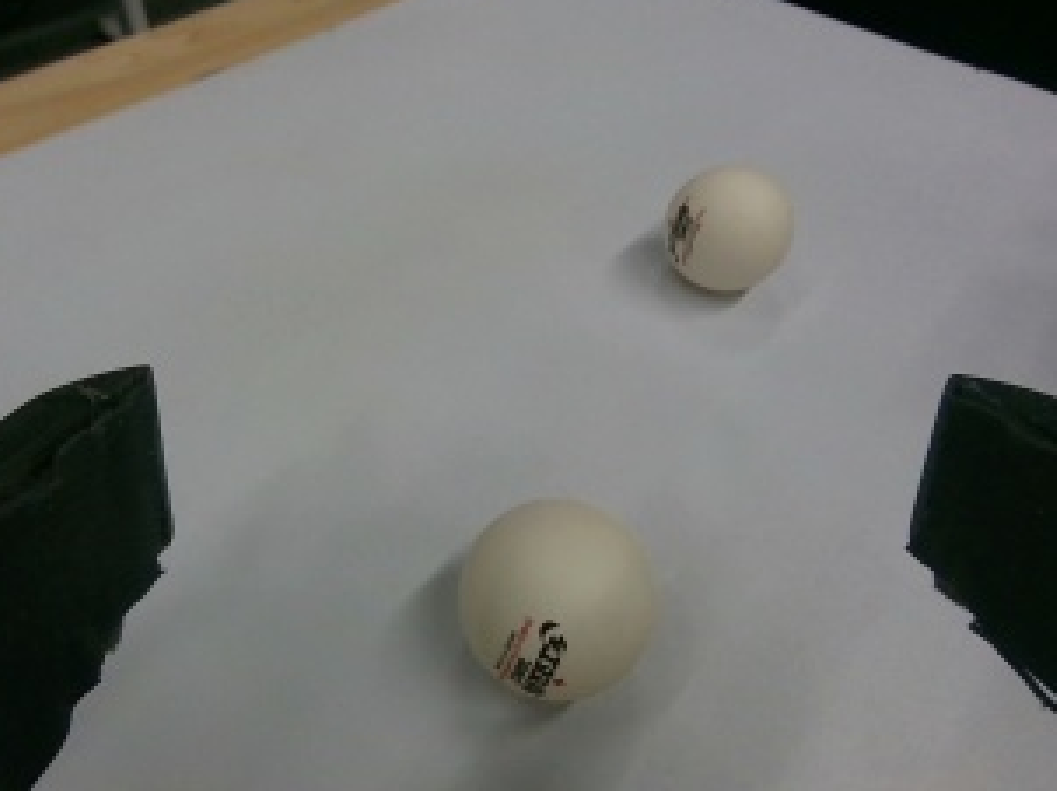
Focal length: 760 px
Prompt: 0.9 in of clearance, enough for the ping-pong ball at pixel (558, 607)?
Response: No

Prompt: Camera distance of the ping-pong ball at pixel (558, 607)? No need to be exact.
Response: The ping-pong ball at pixel (558, 607) appears at a camera distance of 14 cm.

